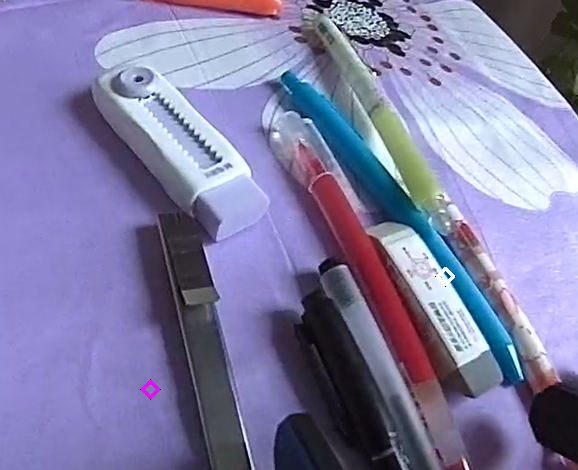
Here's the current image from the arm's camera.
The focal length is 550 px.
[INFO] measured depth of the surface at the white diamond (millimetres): 175
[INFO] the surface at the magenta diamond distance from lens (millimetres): 135
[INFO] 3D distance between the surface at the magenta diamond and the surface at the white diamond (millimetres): 100
